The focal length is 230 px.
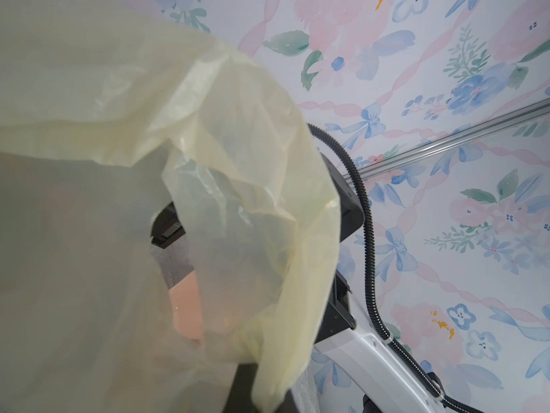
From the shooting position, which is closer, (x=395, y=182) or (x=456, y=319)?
(x=456, y=319)

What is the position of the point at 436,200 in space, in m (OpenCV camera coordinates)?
(0.552, -0.019, 0.822)

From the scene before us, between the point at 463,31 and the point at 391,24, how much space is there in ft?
0.582

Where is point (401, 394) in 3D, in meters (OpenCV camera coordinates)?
(0.136, 0.191, 0.254)

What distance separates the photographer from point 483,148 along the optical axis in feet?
2.656

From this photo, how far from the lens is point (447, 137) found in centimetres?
83.0

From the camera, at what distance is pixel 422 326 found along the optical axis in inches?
28.76

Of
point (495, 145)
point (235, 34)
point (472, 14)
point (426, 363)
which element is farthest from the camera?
point (495, 145)

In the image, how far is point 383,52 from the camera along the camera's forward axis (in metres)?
0.517

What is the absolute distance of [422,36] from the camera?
1.655ft

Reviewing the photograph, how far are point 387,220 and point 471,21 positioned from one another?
0.544 metres

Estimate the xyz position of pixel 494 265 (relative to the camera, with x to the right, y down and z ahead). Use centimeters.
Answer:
(64.2, 16.2, 70.8)

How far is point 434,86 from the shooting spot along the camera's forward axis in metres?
0.630

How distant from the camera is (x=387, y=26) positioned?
469 millimetres

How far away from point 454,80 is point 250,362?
2.638 ft

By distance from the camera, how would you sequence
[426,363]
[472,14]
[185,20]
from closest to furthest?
[185,20] < [472,14] < [426,363]

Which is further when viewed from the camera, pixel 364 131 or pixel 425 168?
pixel 425 168

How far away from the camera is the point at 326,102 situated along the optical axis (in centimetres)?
60.6

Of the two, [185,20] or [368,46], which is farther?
[368,46]

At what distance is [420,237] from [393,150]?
29.7 centimetres

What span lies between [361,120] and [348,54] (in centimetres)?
22.2

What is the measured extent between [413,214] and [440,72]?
1.382ft

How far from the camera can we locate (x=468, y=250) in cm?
74.5
